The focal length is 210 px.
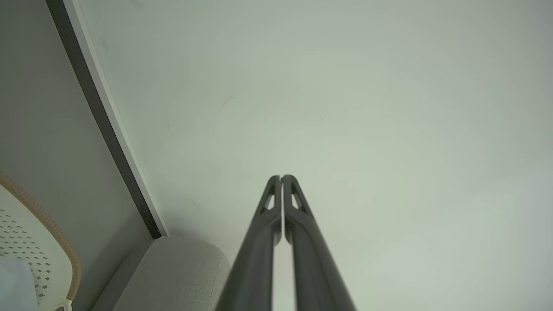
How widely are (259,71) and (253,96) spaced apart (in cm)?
6.2

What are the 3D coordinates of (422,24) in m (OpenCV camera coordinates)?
(0.316, -0.303, 0.439)

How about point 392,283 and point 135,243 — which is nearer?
point 135,243

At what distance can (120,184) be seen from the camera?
661 mm

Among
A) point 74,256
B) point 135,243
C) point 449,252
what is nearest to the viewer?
point 74,256

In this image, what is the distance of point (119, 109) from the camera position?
1.816 feet

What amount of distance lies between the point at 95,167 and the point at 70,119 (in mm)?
140

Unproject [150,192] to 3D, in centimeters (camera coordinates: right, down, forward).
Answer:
(-42.7, 9.5, 70.7)

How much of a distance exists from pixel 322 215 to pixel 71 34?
2.794 feet

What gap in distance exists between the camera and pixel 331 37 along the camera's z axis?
459 mm

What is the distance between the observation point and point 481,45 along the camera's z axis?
453mm

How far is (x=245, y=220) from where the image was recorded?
774mm

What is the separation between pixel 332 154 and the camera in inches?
24.40

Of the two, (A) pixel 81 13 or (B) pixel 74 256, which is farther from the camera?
(A) pixel 81 13

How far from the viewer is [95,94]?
52.6 centimetres

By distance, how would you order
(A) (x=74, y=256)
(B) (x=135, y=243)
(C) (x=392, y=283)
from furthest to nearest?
(C) (x=392, y=283)
(B) (x=135, y=243)
(A) (x=74, y=256)

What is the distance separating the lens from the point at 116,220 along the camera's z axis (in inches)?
25.47

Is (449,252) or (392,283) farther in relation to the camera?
(392,283)

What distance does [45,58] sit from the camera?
1.392 ft

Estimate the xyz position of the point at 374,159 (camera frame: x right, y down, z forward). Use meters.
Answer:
(0.291, -0.017, 0.625)

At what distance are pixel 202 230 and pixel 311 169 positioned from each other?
487mm

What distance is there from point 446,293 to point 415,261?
1.213 feet

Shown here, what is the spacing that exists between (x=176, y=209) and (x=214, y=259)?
0.774 ft
